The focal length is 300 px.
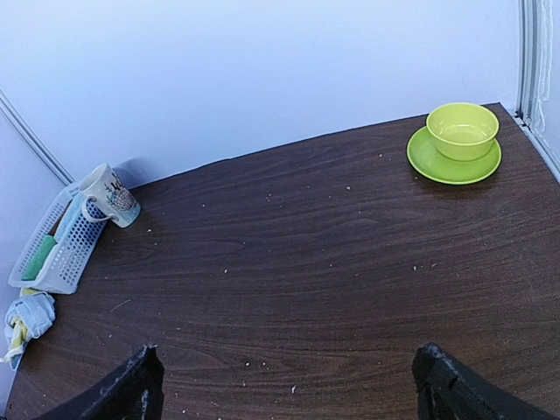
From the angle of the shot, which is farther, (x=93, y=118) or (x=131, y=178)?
(x=131, y=178)

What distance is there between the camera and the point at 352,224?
0.40 m

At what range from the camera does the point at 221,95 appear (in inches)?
21.11

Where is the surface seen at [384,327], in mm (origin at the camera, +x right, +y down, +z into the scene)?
(109, 130, 292)

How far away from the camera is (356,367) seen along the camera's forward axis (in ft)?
0.90

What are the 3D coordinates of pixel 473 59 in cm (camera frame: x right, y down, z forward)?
(33.3, -26.0, 40.3)

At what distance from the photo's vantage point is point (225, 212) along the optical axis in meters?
0.52

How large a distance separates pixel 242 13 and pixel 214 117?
0.22 metres

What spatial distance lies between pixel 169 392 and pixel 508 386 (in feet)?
1.30

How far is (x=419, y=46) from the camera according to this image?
0.41 metres

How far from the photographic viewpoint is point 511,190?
0.33 metres

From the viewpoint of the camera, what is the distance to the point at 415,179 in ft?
1.35

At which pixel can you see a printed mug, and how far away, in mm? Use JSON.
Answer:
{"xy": [109, 194], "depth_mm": 569}

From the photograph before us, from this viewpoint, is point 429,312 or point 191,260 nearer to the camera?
point 429,312

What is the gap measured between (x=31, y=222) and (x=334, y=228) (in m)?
0.83

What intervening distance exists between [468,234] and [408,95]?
288 millimetres

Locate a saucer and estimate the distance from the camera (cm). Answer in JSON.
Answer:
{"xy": [451, 171], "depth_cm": 38.7}

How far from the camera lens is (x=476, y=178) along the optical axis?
353 mm

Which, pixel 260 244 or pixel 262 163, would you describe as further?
pixel 262 163
